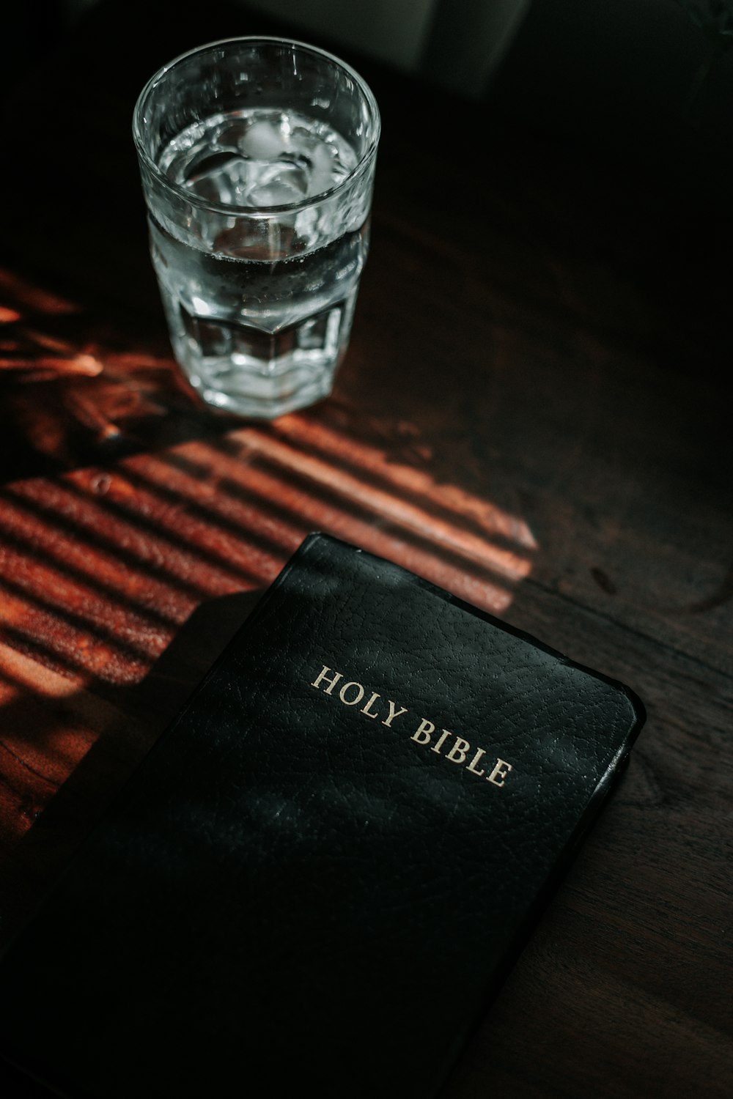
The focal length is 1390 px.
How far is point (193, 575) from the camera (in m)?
0.48
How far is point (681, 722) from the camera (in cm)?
46.3
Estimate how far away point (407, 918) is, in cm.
40.3
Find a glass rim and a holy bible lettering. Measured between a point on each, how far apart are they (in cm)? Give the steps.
Glass rim: at (253, 208), depth ≈ 42.8 cm
Holy bible lettering: at (418, 734), depth ≈ 42.8 cm
Difference across the image ≈ 17.0 cm
Depth difference = 42.8 − 42.8 = 0.0 cm
Total distance = √(difference across the image² + depth difference²) = √(17.0² + 0.0²) = 17.0 cm
